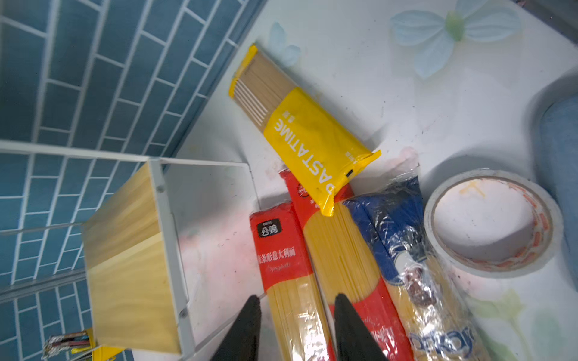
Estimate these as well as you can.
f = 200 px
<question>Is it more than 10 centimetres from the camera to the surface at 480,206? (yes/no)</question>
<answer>yes</answer>
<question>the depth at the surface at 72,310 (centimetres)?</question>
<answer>65.7 centimetres</answer>
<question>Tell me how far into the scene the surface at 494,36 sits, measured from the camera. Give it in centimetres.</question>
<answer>20.1 centimetres</answer>
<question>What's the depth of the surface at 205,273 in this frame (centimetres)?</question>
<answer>45.5 centimetres</answer>
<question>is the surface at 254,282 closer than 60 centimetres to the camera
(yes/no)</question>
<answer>yes</answer>
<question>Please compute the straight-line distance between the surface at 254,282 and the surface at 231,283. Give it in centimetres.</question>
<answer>6.4 centimetres</answer>
